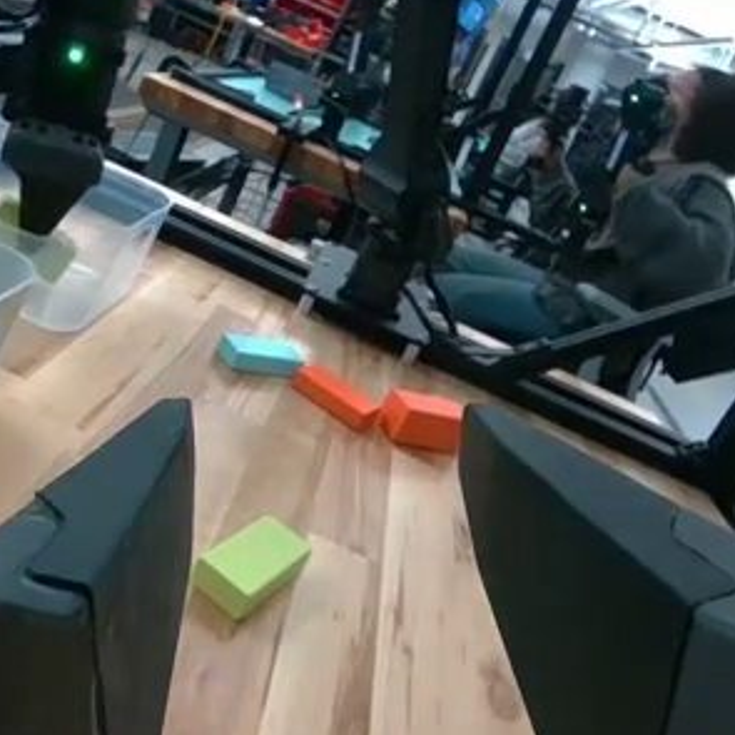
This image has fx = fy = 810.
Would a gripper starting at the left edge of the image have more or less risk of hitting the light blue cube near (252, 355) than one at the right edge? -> more
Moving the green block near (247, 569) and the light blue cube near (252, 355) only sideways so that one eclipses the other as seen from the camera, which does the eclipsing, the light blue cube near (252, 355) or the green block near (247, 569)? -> the green block
